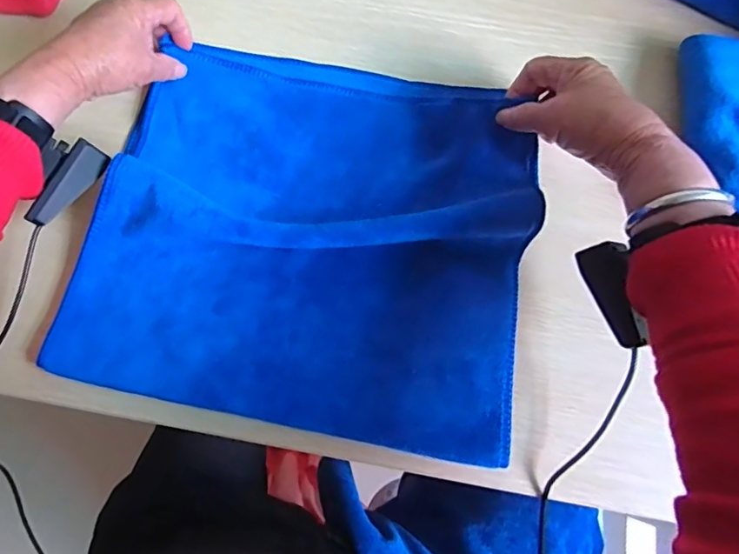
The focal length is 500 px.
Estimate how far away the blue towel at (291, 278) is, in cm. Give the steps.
Edge pixels: (96, 202), (519, 288)
Real size ~ 32.9 cm
Size in pixels = sqrt((519 - 96)**2 + (288 - 202)**2) = 432 px
Distance = focal length * real size / size in pixels = 500 * 32.9 / 432 = 38.1 cm
